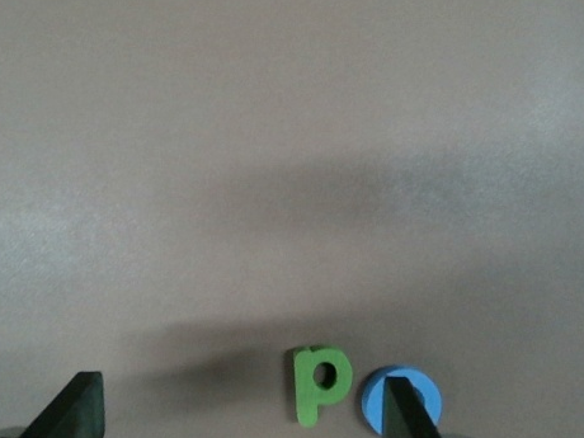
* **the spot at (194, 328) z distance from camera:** 8.3 in
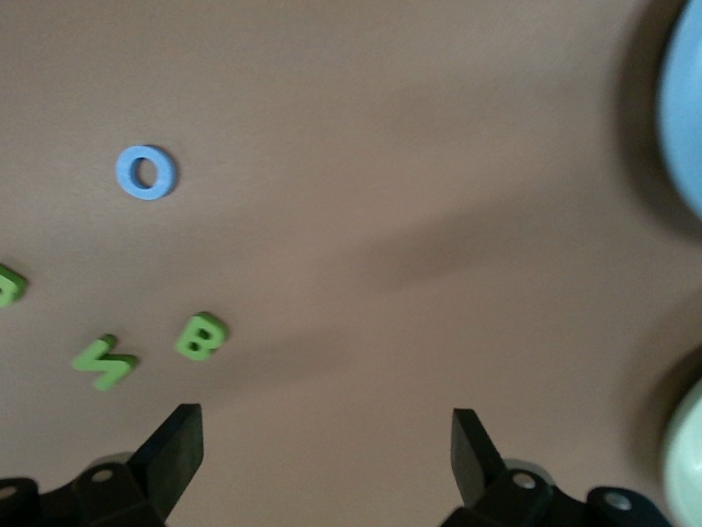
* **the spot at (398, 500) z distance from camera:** 13.3 in
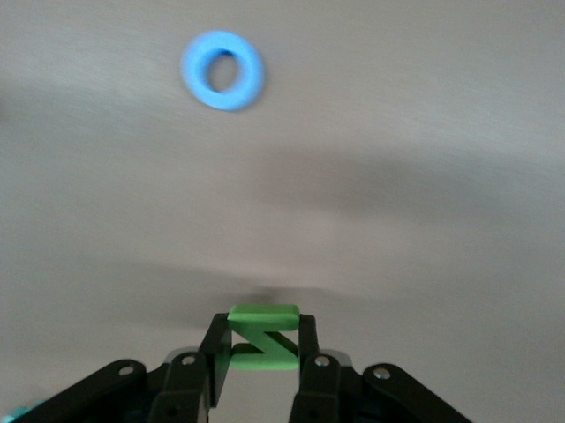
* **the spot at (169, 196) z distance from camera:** 6.6 in
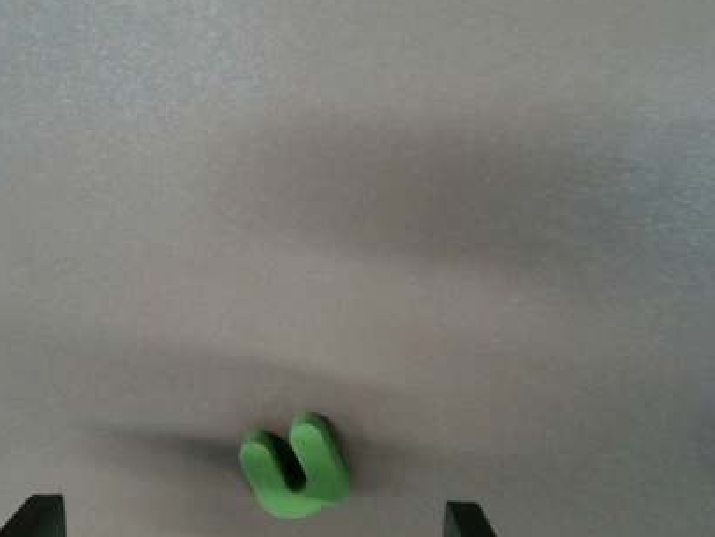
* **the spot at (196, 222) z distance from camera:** 6.7 in
